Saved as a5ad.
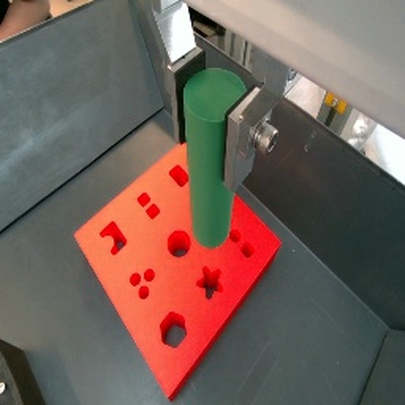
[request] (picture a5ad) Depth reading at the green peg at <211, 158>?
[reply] 128 mm.
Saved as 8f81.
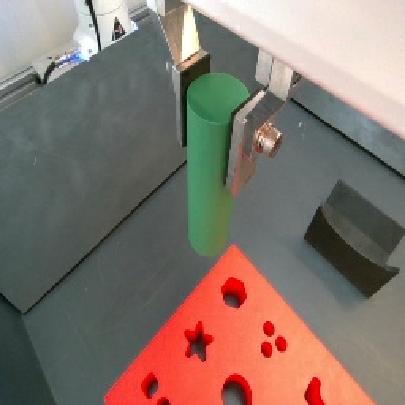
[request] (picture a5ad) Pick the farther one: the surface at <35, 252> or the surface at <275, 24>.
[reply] The surface at <35, 252>.
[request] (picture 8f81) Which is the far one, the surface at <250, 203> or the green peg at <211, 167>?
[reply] The surface at <250, 203>.
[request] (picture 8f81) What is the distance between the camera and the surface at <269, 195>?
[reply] 476 mm.
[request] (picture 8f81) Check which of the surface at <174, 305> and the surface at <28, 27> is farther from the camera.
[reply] The surface at <28, 27>.
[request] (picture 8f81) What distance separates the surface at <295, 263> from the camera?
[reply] 414 mm.
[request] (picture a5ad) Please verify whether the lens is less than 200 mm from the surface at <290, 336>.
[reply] No.
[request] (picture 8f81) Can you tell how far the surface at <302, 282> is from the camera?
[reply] 399 mm.
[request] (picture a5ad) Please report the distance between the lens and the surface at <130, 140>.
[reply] 526 mm.
